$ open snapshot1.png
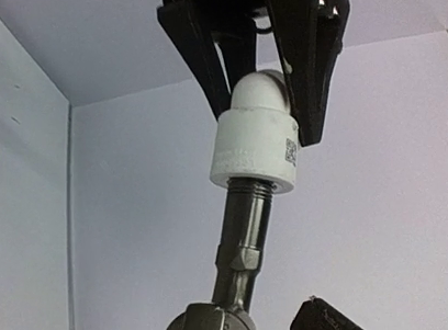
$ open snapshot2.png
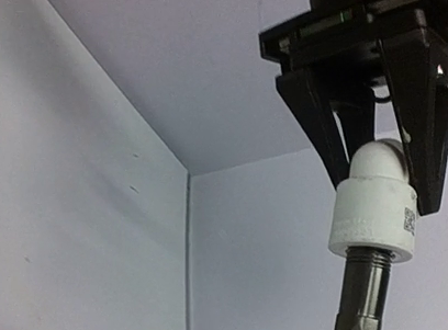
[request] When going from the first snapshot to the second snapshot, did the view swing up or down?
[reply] Up.
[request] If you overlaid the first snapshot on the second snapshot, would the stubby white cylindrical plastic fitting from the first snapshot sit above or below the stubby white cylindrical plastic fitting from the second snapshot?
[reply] Above.
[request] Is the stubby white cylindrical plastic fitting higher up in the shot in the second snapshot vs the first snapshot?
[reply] No.
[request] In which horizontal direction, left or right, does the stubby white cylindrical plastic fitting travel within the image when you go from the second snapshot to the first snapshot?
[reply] Left.
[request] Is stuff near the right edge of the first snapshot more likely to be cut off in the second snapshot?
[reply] Yes.
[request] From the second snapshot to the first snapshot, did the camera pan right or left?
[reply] Right.
